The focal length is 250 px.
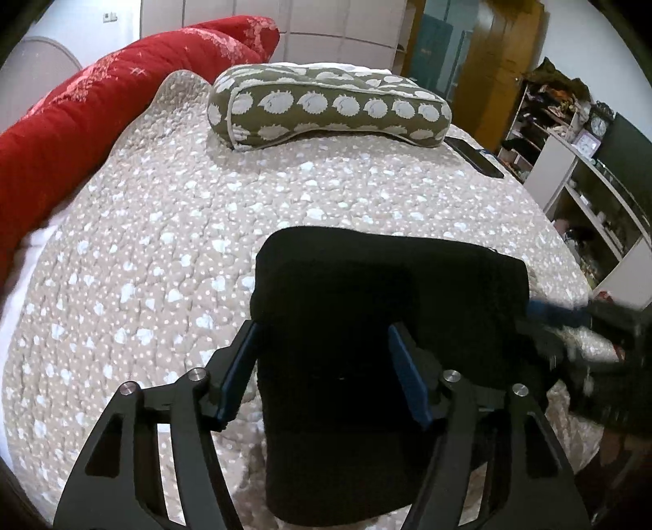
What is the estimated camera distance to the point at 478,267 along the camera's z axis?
149 mm

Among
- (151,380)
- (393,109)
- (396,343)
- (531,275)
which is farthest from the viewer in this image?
(393,109)

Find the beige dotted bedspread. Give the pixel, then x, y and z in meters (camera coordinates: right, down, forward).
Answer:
[171,245], at (-0.133, -0.019, 0.193)

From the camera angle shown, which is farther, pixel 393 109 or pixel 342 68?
pixel 342 68

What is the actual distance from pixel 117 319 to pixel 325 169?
0.27 meters

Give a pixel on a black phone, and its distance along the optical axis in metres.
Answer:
(475,157), 0.423 metres

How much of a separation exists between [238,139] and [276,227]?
0.18m

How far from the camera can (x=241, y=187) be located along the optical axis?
0.26 meters

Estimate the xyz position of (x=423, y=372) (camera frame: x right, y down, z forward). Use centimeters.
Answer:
(3.5, 3.7, 7.7)

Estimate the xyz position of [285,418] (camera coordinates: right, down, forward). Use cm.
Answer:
(-1.8, 7.3, 10.5)

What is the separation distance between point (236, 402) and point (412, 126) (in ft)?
1.42

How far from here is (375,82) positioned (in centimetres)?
37.8

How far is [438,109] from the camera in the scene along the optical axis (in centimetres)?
33.3

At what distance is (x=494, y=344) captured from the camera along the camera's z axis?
0.13 metres

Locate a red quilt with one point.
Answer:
[102, 110]

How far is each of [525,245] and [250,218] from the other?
1.126 ft

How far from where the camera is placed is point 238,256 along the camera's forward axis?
0.19 meters

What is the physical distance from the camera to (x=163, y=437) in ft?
0.33

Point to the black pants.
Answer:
(367, 310)

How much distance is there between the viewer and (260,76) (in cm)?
25.5

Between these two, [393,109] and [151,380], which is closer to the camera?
[151,380]

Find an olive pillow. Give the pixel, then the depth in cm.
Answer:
[326, 106], 29.5 cm
